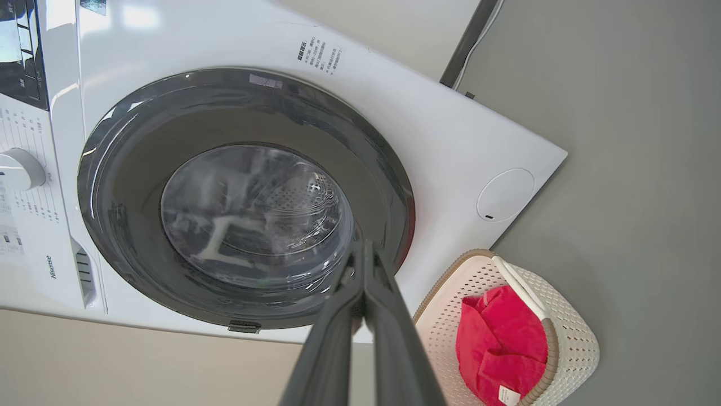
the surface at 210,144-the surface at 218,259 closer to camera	the surface at 210,144
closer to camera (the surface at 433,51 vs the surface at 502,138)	the surface at 502,138
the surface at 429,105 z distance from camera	401mm
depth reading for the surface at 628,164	408mm
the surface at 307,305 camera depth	574mm
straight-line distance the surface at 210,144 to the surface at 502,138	441mm
